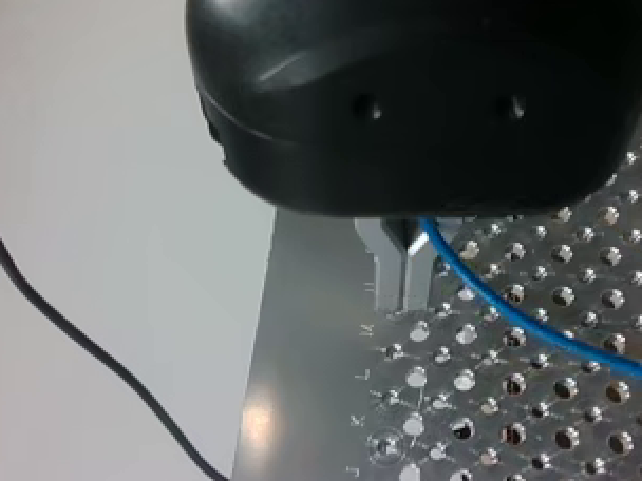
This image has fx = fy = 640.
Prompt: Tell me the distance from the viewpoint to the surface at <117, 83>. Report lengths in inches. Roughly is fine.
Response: 14

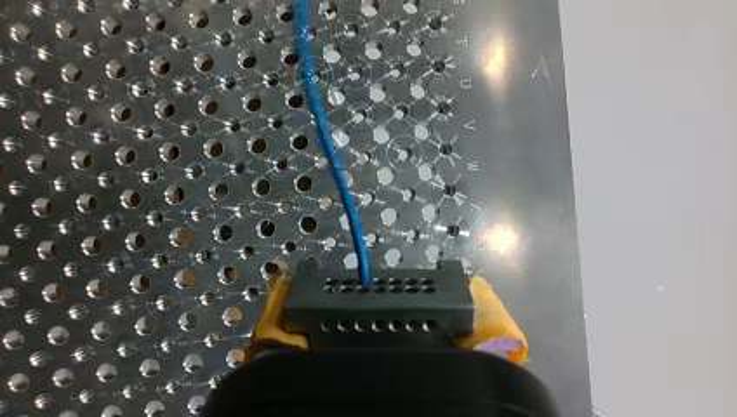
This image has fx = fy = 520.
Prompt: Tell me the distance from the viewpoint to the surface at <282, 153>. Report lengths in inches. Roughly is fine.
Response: 10

